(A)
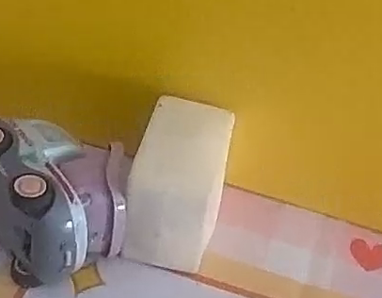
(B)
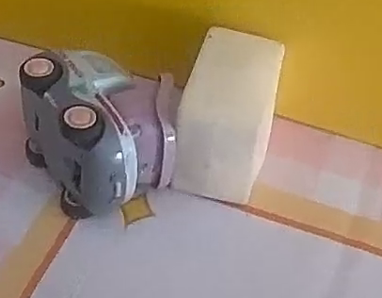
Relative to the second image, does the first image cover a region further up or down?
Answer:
up
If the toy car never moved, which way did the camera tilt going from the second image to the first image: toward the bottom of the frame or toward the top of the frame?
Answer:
toward the top of the frame
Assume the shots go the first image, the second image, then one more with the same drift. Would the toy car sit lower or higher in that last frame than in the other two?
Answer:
higher
